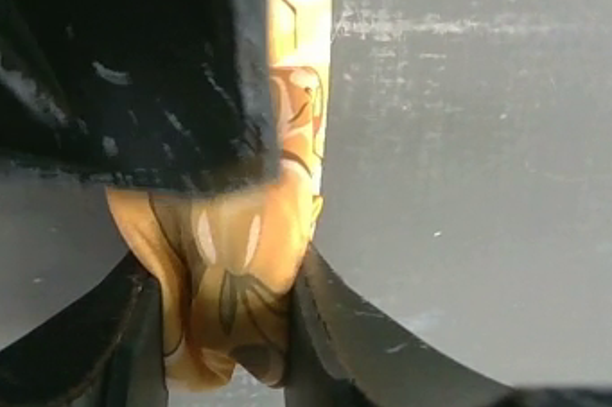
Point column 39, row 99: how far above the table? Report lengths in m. It's 0.069 m up.
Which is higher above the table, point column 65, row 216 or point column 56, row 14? Point column 56, row 14 is higher.
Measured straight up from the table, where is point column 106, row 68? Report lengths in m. It's 0.070 m up.
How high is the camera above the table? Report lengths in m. It's 0.143 m up.
